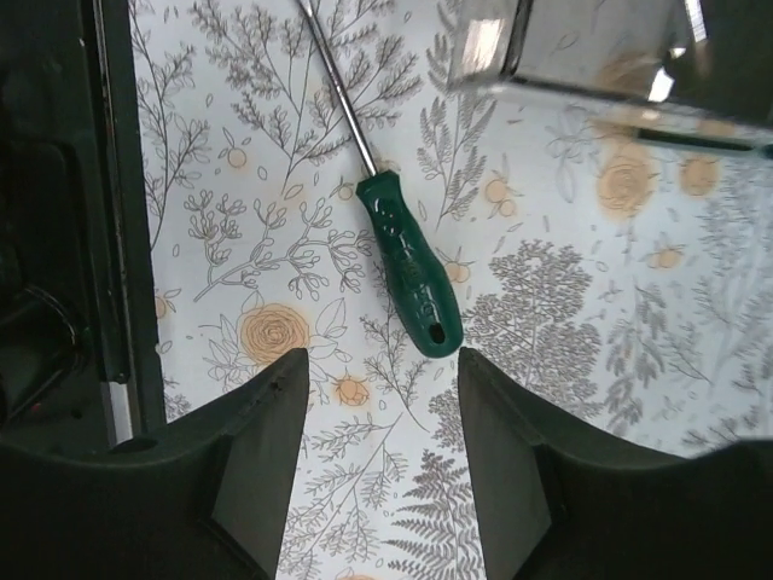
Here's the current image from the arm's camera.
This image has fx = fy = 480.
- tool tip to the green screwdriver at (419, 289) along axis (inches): 3
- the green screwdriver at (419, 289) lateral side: right
